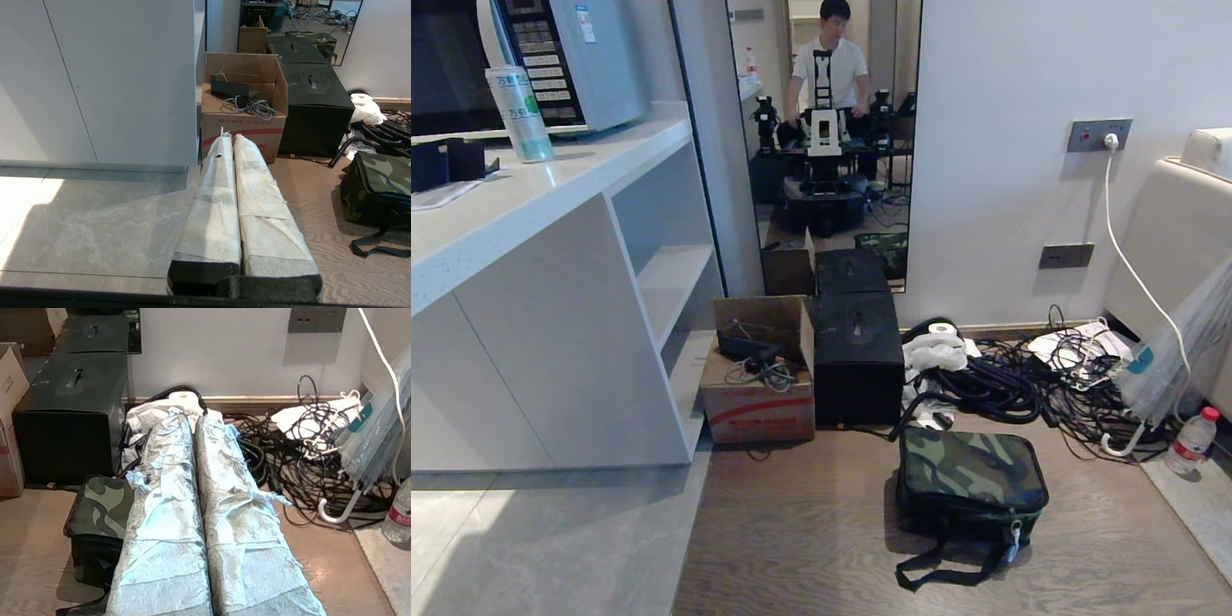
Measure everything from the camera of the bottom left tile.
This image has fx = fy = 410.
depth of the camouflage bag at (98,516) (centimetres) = 82.6
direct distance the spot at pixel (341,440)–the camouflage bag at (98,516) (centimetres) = 63.7
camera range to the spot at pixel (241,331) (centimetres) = 134.2
